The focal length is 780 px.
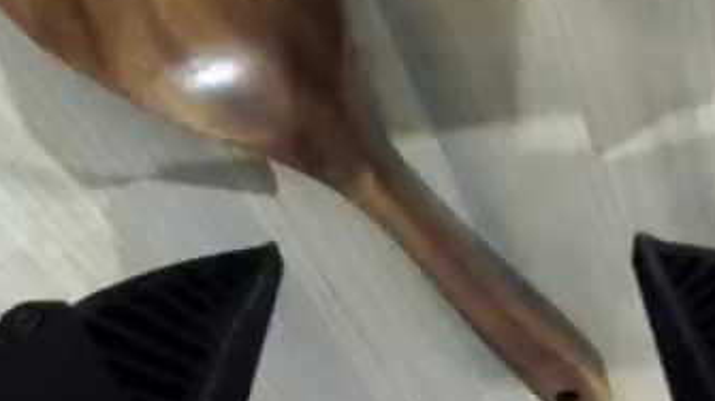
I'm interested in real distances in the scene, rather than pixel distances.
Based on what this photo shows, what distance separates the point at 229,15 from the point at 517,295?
122 mm

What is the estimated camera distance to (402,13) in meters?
0.198

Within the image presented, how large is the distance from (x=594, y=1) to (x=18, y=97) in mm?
149

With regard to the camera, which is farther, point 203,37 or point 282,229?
point 282,229

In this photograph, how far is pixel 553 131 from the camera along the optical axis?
21.9 cm

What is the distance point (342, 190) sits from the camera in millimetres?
209

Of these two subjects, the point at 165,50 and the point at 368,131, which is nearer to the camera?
the point at 165,50

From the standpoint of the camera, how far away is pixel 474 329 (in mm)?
240

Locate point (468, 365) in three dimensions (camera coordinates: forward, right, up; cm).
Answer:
(27.1, 3.9, -5.8)

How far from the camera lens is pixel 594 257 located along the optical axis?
24.6cm

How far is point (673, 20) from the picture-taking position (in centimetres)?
20.2

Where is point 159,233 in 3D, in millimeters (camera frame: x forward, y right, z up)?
(233, -56, -10)

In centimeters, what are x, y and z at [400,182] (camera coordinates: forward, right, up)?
(21.7, 1.2, 0.5)

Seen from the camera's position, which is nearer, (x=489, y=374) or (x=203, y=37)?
(x=203, y=37)

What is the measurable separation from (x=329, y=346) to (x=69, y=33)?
0.129 metres

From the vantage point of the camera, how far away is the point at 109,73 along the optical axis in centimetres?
18.9

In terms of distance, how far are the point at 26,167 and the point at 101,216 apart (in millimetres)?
23

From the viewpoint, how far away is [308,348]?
0.860ft

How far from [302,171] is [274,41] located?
3.5 cm

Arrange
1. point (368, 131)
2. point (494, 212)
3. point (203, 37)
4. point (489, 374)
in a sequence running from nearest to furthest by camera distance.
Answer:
point (203, 37), point (368, 131), point (494, 212), point (489, 374)

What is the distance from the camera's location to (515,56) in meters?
0.206

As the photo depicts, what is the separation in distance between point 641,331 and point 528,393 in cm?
4.7

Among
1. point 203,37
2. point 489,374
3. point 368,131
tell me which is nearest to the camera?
point 203,37
